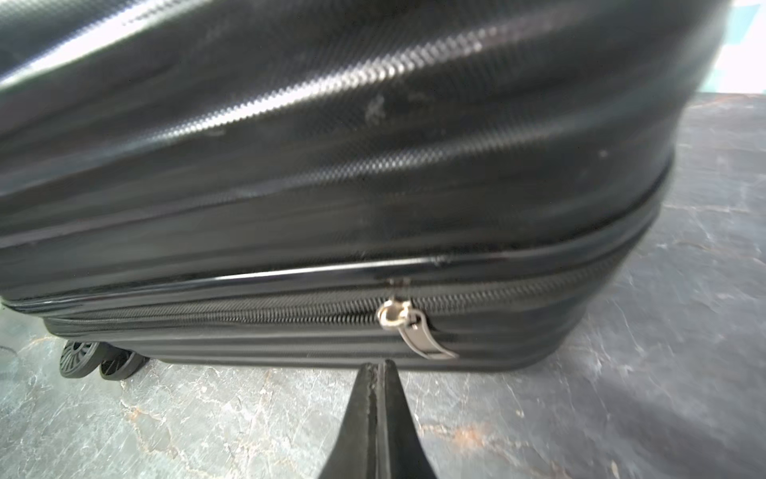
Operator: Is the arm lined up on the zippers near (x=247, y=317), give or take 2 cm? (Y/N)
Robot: N
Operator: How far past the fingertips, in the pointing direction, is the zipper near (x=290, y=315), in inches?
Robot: 0.7 in
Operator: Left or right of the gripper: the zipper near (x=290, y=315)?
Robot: left
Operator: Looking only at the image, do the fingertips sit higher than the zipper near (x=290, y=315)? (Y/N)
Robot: N
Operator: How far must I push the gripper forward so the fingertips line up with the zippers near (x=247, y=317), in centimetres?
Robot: 2.4 cm
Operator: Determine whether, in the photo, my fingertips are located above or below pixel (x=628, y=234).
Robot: below
